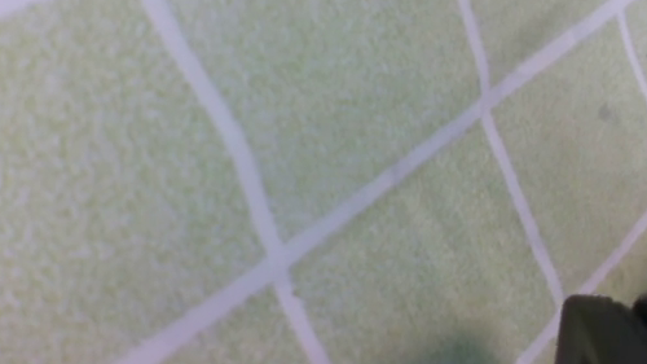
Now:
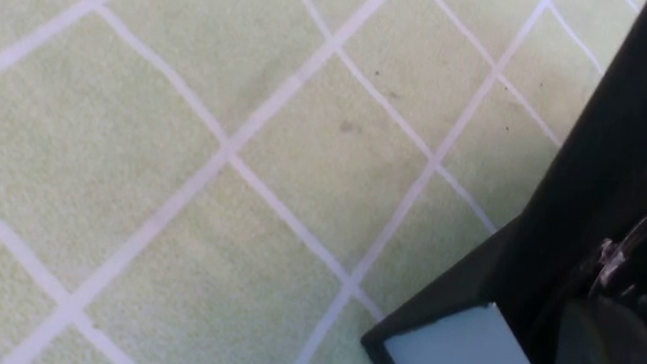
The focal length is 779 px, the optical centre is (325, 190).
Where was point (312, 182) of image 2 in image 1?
[557, 173]
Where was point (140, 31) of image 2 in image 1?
out of view
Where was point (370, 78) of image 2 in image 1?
[643, 60]
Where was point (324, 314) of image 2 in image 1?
[529, 343]
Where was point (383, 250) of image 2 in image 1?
[603, 280]
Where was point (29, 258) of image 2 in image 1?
[247, 181]
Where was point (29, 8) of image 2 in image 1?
out of view
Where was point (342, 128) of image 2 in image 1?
[601, 114]
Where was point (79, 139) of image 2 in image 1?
[340, 39]
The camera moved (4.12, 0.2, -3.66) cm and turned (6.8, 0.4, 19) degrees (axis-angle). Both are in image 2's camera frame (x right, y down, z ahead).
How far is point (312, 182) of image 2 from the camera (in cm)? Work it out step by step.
Same point in image 1: (557, 173)
Lens distortion: small
Without the rotation = (557, 173) rotated by (-6.8, -0.4, -19) degrees = (548, 190)
Parallax in x = 548 − 312 = 236 px
Pixels from centre = 548 − 325 = 223 px
Depth = (focal length × move right − pixels from centre × move ahead) / parallax = (779 × 4.12 − 223 × (-3.66)) / 236 = (3209.48 − (-816.18)) / 236 = 4025.66 / 236 = 17.1 cm
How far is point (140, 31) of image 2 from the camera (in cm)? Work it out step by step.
Same point in image 1: out of view, so can't triangulate
Depth ≈ 15.7 cm
